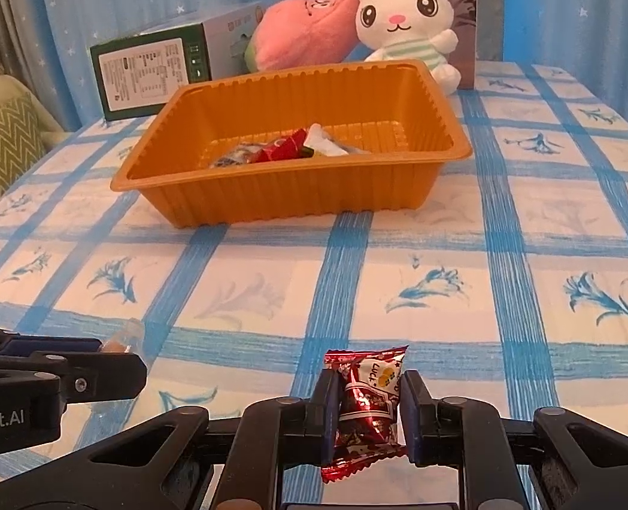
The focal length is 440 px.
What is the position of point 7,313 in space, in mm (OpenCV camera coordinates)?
(-263, 46, 313)

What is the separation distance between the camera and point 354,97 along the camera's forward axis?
460 mm

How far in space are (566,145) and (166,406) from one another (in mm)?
443

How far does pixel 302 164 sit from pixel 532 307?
0.178 meters

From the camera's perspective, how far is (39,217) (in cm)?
43.0

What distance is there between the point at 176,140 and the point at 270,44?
0.775 feet

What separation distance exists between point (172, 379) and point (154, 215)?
0.630 ft

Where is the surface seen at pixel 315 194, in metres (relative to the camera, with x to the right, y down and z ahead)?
(0.001, -0.045, 0.338)

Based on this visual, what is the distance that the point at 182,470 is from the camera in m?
0.072

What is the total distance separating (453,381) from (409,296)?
2.72 inches

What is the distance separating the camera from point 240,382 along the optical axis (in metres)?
0.242

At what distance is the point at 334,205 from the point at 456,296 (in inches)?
4.96

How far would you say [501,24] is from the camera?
0.673 metres

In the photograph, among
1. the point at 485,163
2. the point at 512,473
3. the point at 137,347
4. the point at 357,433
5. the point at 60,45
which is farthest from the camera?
the point at 60,45

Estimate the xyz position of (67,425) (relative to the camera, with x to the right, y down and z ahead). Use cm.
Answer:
(-15.1, 9.9, 22.6)

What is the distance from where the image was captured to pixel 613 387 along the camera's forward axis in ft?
0.647

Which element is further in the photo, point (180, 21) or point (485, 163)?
point (180, 21)

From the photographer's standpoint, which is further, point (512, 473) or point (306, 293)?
point (306, 293)

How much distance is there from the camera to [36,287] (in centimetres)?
33.6

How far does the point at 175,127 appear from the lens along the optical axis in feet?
1.388

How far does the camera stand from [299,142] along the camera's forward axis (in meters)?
0.376

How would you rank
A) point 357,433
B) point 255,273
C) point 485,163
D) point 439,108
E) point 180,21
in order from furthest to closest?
point 180,21
point 485,163
point 439,108
point 255,273
point 357,433

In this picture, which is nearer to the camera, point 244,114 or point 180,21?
point 244,114
